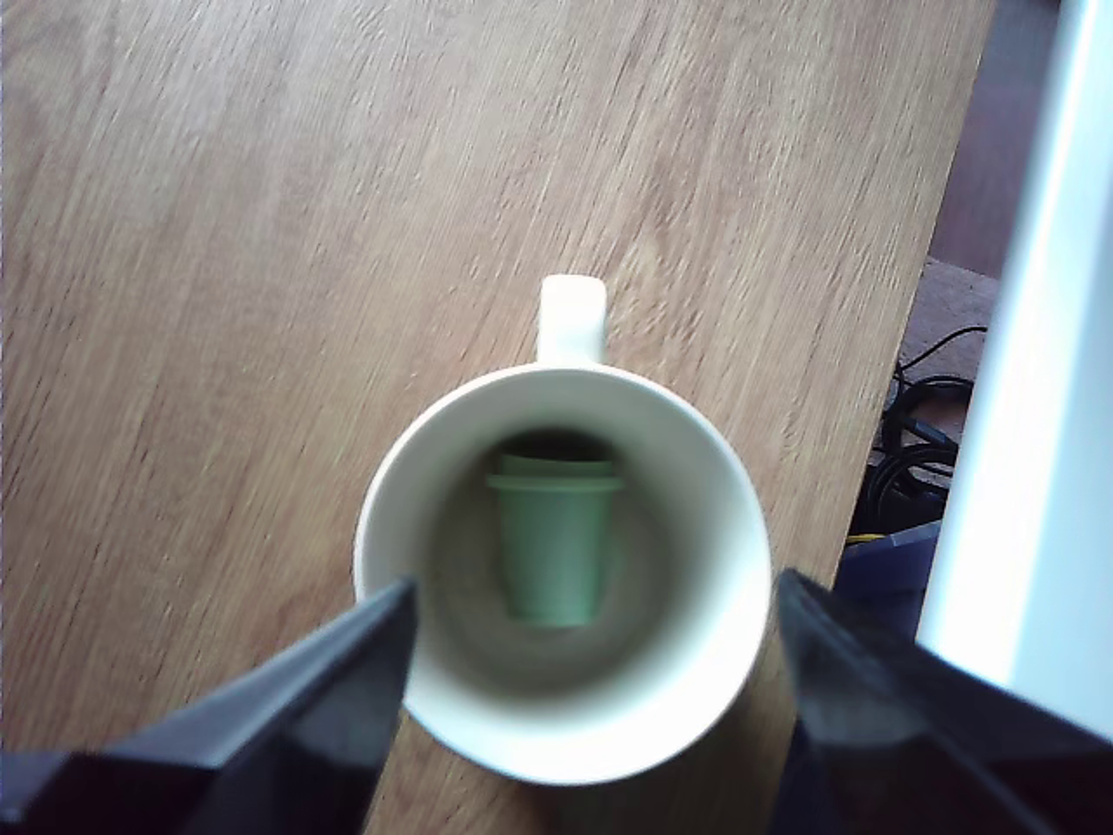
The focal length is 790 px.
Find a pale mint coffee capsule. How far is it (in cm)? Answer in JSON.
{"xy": [553, 547], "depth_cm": 20.3}
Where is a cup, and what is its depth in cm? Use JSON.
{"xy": [712, 503], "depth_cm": 17.5}
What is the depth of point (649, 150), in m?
0.261
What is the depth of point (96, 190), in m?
0.245
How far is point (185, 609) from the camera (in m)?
0.225
